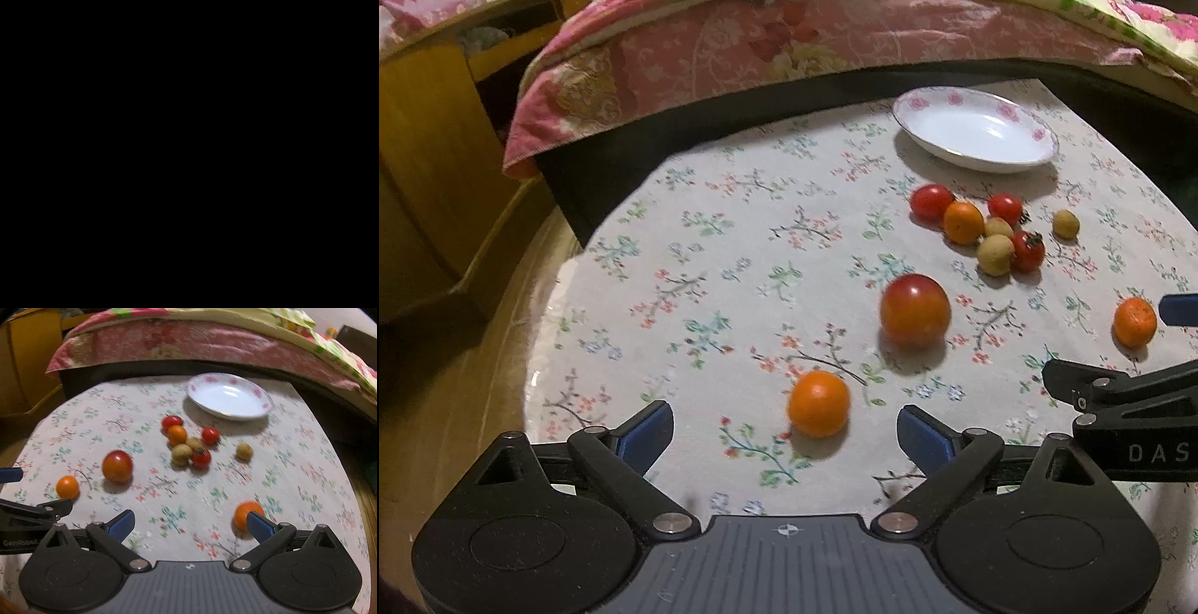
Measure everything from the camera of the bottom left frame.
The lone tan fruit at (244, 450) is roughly 2.7 cm across.
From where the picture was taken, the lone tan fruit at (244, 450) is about 25.0 cm away.
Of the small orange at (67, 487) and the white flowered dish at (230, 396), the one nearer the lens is the small orange.
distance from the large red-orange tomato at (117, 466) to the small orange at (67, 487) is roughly 7.4 cm
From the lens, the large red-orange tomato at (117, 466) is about 19.9 cm away.
